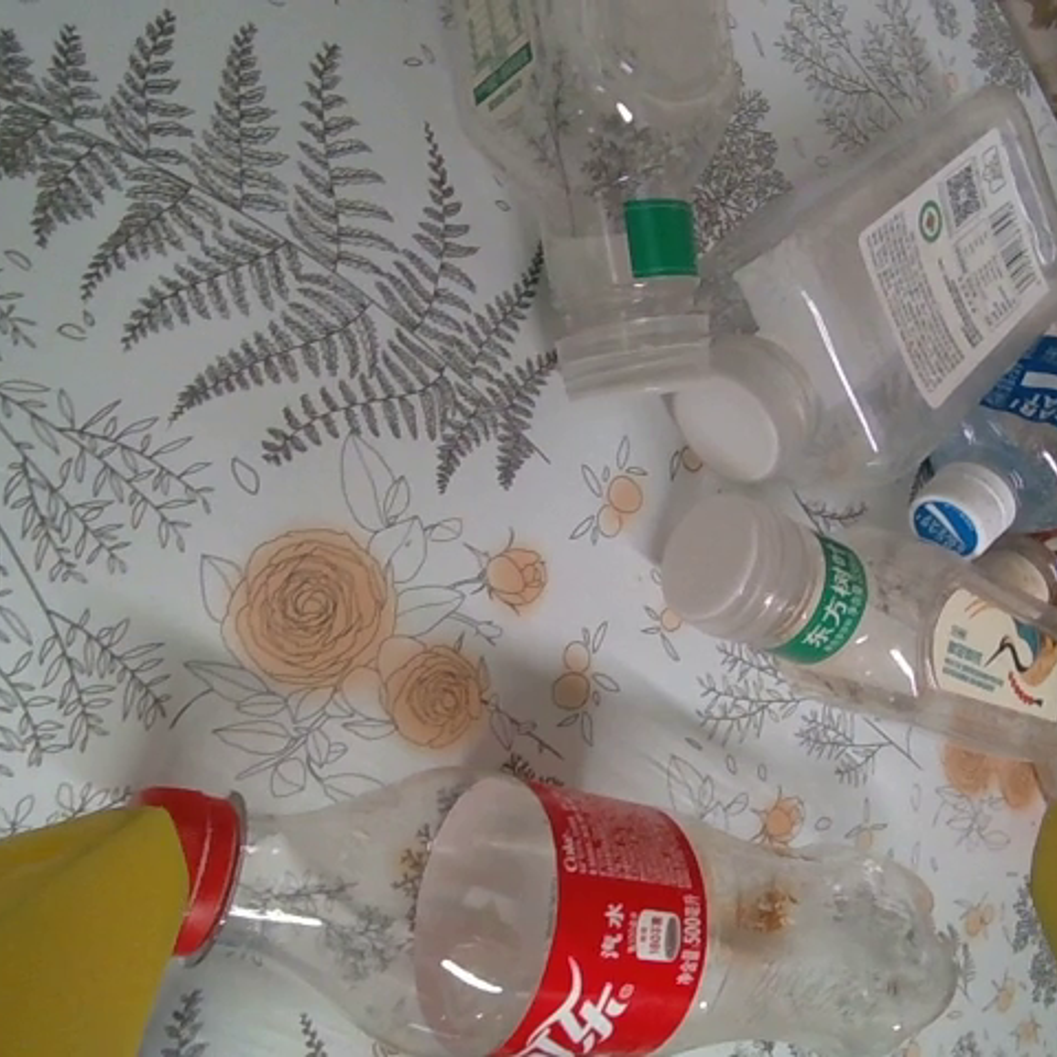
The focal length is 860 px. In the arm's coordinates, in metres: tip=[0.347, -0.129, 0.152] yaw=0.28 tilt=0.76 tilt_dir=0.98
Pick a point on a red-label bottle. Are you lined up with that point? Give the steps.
Red-label bottle: at (628, 881)
Going straight down, the gripper lands at: (265, 681)
Error right in the picture ≈ 0.063 m
Error up in the picture ≈ -0.045 m
Picture right, in the arm's axes = (cos(yaw), sin(yaw)) = (cos(0.28), sin(0.28)) = (0.961, 0.276)
Picture up, in the arm's axes = (-sin(yaw), cos(yaw)) = (-0.276, 0.961)
Move = error right × picture right + error up × picture up = 0.063 × (0.961, 0.276) + (-0.045) × (-0.276, 0.961) = (0.073, -0.026) m
Goal = tip + move = (0.347, -0.129) + (0.073, -0.026) = (0.420, -0.155) m
Length of the move = √(0.073² + (-0.026)²) = 0.077 m
Lined up (within 0.02 m)? 0.077 ≥ 0.02, so no
